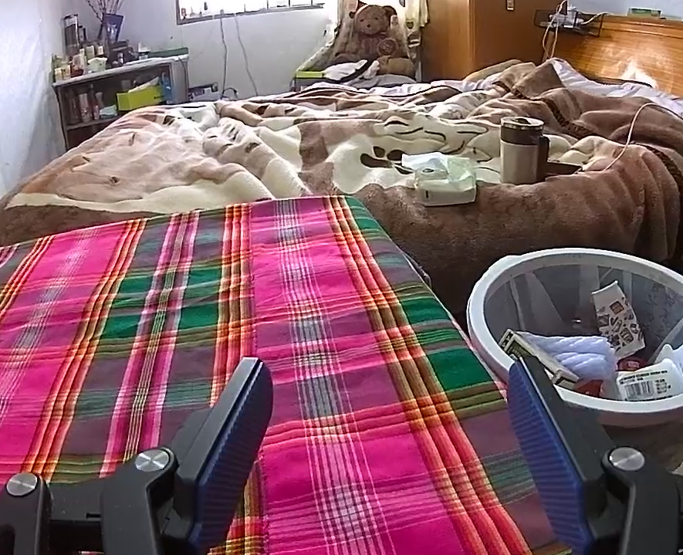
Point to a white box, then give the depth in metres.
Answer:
(444,177), 0.759 metres

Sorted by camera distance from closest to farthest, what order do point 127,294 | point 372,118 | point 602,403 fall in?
point 602,403 < point 127,294 < point 372,118

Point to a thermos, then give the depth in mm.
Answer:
(517,149), 818 mm

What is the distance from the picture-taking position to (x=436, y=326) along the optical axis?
37.3 centimetres

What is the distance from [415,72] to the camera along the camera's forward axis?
257.2cm

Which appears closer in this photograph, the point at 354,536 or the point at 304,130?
the point at 354,536

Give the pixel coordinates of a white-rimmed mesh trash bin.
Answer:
(592, 254)

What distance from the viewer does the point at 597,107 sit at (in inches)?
45.69

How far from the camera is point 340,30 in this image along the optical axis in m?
2.451

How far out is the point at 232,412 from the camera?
0.099 meters

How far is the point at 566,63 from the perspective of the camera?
5.524 ft

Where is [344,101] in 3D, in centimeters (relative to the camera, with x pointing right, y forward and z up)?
(0.3, 156.1, 60.3)

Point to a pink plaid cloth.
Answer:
(166, 358)

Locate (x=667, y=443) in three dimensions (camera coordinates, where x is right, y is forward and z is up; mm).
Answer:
(234, 275, -129)

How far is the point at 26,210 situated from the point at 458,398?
2.616 ft

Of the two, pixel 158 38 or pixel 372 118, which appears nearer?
pixel 372 118

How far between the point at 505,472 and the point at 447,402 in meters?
0.066

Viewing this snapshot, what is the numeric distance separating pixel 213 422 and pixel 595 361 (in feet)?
1.026

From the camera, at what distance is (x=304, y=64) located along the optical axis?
2471 mm

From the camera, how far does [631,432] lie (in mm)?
268

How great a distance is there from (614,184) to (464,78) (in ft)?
5.076
